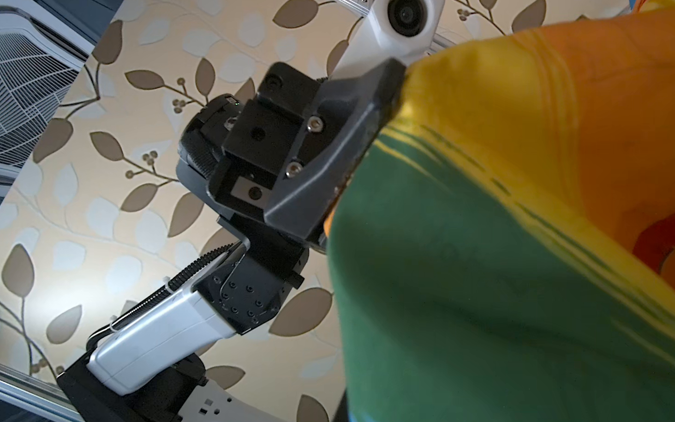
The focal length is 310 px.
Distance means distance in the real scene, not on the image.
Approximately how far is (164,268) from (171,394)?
0.406 m

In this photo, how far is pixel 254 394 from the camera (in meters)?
0.721

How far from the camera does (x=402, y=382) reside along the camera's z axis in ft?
0.218

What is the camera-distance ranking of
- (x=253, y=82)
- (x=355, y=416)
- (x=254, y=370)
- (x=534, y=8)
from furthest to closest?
1. (x=253, y=82)
2. (x=254, y=370)
3. (x=534, y=8)
4. (x=355, y=416)

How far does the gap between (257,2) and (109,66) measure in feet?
1.180

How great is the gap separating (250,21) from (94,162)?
0.458 m

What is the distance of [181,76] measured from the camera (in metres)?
0.777

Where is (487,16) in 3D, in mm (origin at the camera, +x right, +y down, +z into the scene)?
(315, -380, 596)

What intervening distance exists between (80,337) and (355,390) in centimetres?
88.1

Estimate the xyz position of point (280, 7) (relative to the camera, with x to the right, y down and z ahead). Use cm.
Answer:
(-13.1, -47.0, 78.0)

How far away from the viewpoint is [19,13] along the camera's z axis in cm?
170.1

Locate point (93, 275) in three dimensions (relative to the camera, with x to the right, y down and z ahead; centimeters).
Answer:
(-50.5, 12.7, 75.4)

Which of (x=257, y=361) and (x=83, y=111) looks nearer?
(x=257, y=361)

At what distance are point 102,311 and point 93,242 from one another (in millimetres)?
139

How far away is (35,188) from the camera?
770mm

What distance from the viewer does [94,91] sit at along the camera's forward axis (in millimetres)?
781

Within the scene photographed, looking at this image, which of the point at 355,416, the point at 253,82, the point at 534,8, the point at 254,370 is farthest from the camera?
the point at 253,82

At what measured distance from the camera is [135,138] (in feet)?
2.530

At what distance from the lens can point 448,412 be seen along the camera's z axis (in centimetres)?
6.2

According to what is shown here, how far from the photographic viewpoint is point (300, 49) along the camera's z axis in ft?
2.530

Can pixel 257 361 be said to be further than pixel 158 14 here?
No

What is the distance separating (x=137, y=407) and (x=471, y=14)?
0.804m

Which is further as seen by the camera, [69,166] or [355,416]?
[69,166]
